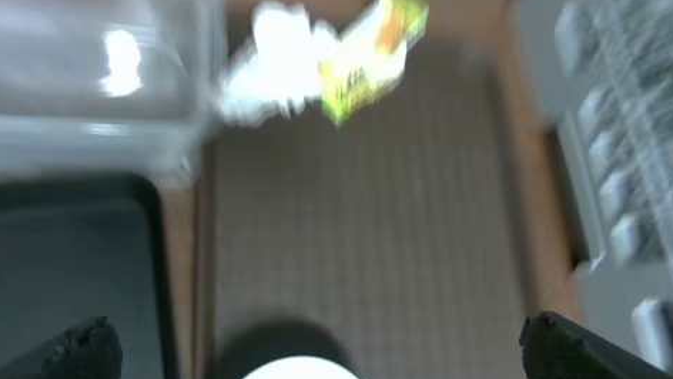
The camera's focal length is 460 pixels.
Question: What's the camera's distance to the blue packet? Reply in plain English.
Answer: This image doesn't seem to have a blue packet in it.

